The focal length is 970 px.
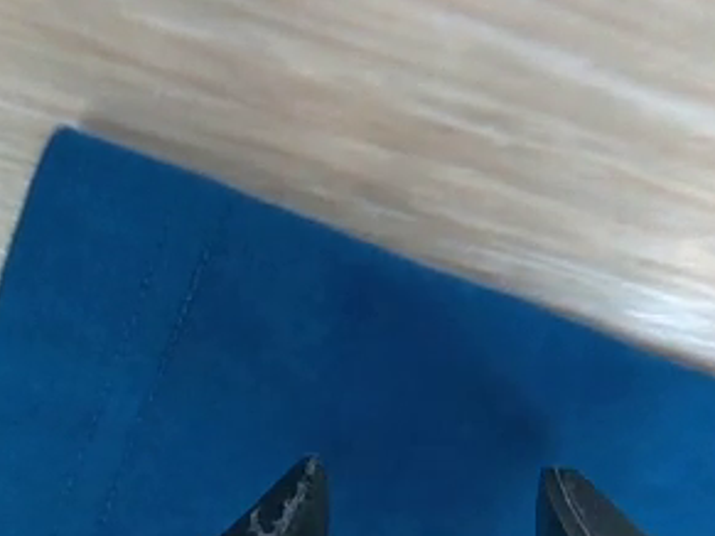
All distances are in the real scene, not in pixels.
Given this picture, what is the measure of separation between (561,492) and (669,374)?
0.046 m

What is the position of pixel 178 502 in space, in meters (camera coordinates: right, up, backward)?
(-0.030, -0.040, -0.164)

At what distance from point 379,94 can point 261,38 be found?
19mm

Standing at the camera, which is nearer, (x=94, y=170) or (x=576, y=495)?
(x=576, y=495)

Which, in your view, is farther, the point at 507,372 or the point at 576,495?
the point at 507,372

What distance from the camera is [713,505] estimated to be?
0.166 m

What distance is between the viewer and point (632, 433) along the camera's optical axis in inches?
6.37

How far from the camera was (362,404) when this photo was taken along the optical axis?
0.528ft

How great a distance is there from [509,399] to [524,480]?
0.015 m

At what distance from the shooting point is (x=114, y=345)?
0.519 ft

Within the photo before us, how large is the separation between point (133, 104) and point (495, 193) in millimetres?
57

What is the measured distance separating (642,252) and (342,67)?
5.7cm

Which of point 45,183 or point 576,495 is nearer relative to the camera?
point 576,495

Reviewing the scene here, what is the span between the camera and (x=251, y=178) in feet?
0.503

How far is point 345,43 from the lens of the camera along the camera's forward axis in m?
0.151

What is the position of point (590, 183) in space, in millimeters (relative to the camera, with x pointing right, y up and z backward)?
(38, 14, -156)

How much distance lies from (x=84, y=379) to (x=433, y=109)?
0.231ft

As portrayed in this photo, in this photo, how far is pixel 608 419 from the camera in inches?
6.34

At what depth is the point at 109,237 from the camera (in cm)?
15.2

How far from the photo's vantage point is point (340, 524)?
0.544 feet

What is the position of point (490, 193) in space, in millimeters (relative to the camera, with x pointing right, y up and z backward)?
(22, 12, -156)
